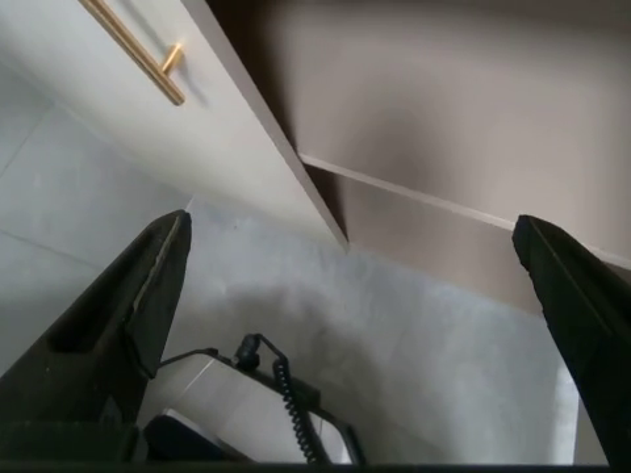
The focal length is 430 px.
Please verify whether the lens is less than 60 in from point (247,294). yep
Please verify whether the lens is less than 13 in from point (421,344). nope
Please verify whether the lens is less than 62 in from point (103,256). yep
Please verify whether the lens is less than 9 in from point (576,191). nope
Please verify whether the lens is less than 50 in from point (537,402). yep
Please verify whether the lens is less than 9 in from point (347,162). nope
